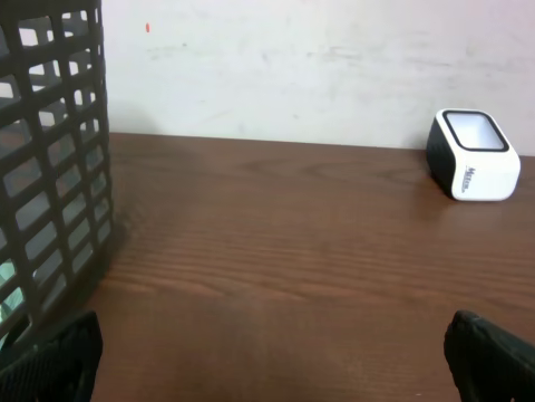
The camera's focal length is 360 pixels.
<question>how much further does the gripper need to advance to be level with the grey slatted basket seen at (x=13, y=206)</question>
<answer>4.1 inches</answer>
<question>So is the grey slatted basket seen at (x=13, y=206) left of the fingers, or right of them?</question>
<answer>Left</answer>
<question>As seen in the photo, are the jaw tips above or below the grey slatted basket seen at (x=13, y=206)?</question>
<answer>Below</answer>
